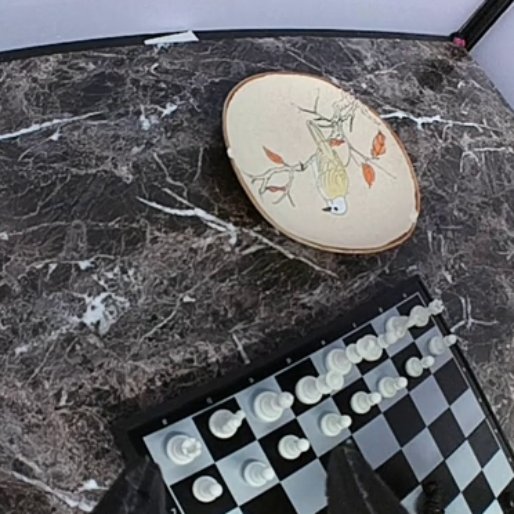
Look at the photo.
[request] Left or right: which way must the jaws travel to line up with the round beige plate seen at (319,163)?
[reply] right
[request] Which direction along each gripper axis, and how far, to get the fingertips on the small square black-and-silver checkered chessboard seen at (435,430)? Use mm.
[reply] right 152 millimetres, down 190 millimetres, forward 168 millimetres
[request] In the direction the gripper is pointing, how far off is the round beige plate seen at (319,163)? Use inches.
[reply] about 13.6 inches
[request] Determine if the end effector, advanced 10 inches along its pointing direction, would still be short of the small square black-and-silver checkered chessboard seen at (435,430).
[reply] no
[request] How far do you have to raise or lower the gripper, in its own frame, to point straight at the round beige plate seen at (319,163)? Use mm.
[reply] down 35 millimetres
